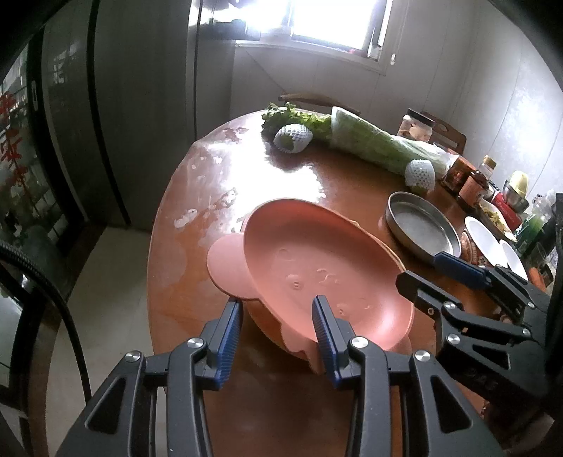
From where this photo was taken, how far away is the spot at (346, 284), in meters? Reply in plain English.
The estimated depth of the spot at (346, 284) from the camera is 0.177 m.
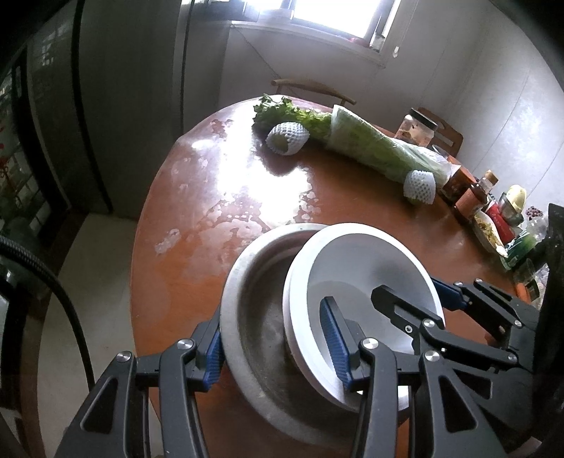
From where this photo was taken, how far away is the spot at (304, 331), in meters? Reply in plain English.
The estimated depth of the spot at (304, 331) from the camera is 0.080 m.
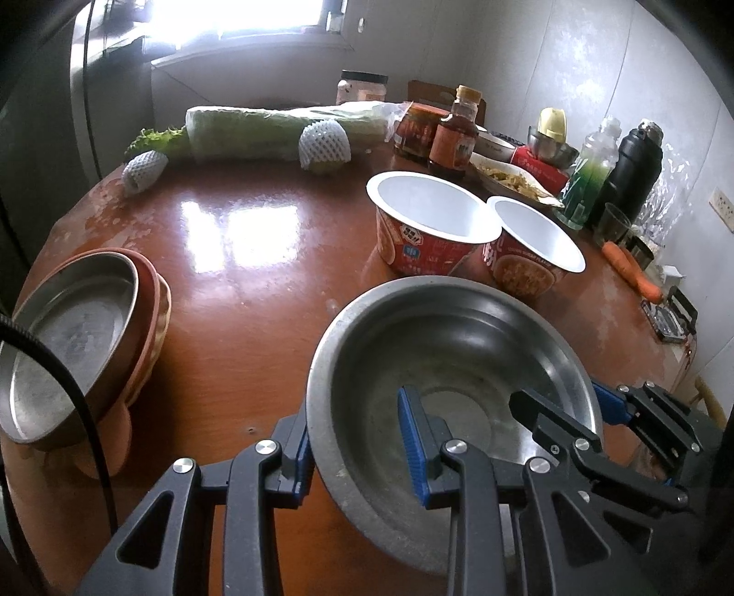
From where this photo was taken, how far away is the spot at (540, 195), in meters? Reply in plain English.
The estimated depth of the spot at (540, 195) from the camera is 0.391 m.
